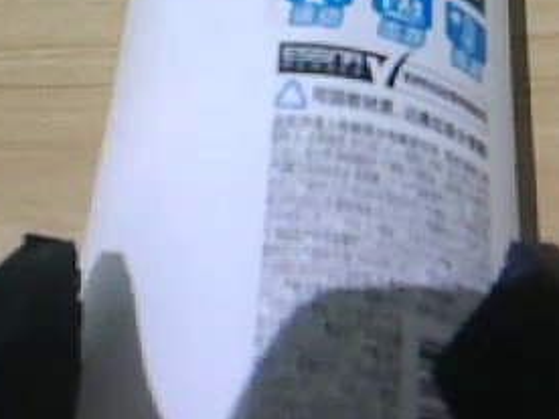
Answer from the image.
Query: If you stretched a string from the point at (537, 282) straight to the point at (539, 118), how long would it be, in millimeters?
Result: 67 millimeters.
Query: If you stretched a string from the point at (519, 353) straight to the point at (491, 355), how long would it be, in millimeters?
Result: 4 millimeters.
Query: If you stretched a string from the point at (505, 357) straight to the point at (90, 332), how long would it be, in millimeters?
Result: 50 millimeters.
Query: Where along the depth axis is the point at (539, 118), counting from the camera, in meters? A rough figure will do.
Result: 0.17 meters.
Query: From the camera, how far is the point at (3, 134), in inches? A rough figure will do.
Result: 9 inches.
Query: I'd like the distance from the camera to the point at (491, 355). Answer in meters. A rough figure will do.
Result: 0.12 meters.
